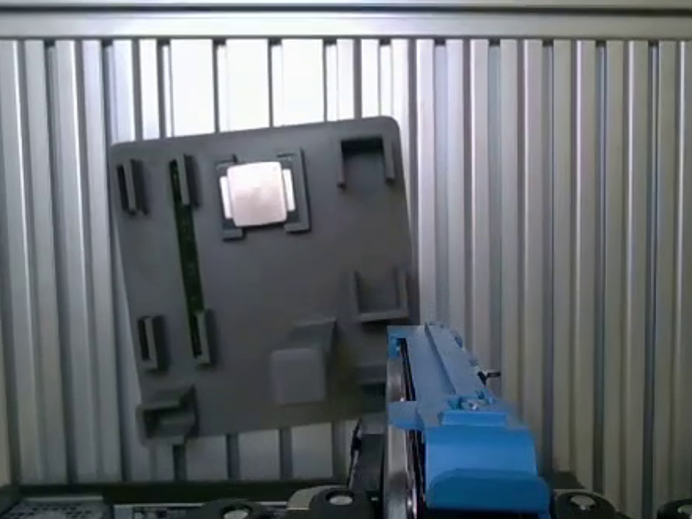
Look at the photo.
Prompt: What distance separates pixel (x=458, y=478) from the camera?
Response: Around 11.1 cm.

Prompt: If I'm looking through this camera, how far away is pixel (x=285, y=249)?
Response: Around 44.6 cm.

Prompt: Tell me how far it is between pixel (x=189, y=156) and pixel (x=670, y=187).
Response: About 35.3 cm apart.

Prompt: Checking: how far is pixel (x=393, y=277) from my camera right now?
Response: Roughly 44.9 cm from the viewpoint.

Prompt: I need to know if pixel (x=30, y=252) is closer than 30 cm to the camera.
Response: No

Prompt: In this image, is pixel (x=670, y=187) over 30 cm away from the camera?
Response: Yes

